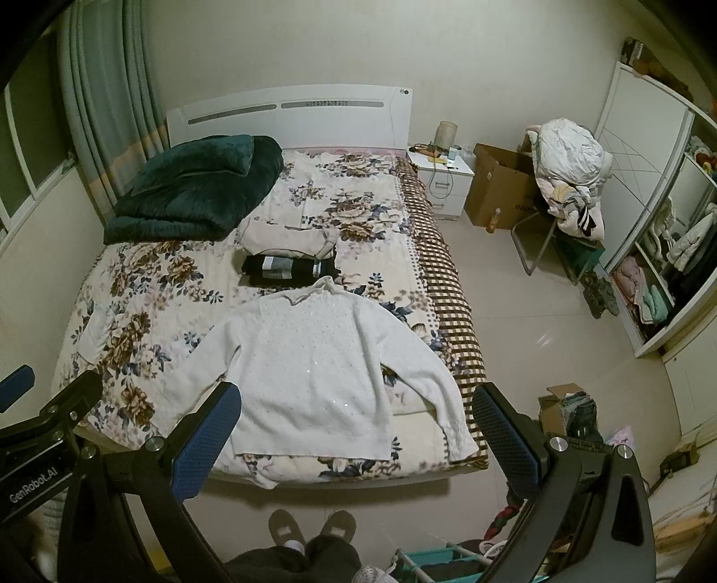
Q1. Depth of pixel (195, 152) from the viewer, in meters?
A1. 1.101 meters

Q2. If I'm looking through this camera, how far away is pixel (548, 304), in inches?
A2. 64.0 inches

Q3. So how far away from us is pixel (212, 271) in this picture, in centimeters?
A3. 96.0 centimeters

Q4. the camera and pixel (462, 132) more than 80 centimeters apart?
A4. yes

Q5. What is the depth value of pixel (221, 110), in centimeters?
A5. 143.5 centimeters

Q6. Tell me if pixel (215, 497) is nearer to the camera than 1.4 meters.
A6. yes

